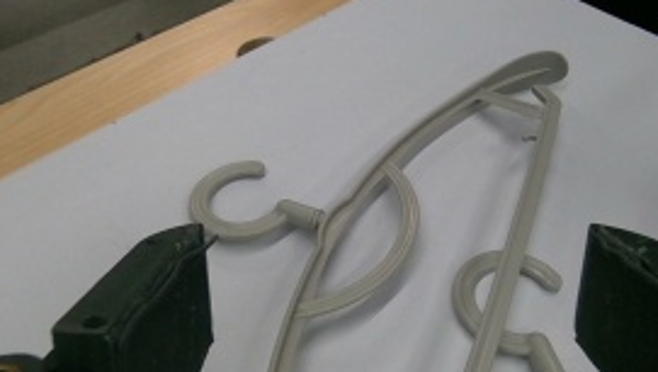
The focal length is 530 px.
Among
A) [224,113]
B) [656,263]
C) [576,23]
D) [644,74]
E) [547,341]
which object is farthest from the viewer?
[576,23]

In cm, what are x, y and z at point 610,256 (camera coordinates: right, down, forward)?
(4.7, 1.2, 8.7)

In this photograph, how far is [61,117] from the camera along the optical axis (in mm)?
384

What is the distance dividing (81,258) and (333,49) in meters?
0.24

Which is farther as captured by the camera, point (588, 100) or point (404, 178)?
point (588, 100)

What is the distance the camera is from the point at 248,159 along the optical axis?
0.34 meters

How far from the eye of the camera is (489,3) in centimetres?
47.2

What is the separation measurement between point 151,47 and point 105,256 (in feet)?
0.73

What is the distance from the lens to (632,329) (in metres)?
0.08

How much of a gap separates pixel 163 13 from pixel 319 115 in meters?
1.29

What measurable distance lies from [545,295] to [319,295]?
12.2 cm

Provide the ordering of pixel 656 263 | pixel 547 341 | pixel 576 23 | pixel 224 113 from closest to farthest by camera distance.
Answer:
pixel 656 263, pixel 547 341, pixel 224 113, pixel 576 23

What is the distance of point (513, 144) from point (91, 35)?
53.30 inches

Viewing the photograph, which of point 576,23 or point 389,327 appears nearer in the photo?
point 389,327

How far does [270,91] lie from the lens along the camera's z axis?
0.38 meters

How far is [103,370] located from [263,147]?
0.941ft

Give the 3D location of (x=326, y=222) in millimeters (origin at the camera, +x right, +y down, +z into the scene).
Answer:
(-1, 20, 290)

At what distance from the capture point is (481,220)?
12.28 inches

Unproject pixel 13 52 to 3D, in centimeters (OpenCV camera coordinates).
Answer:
(-79.7, -33.5, 136.6)

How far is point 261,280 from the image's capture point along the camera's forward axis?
0.28m

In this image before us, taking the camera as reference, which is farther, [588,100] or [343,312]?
[588,100]

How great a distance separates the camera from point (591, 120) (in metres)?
0.37

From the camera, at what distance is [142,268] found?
0.08 metres
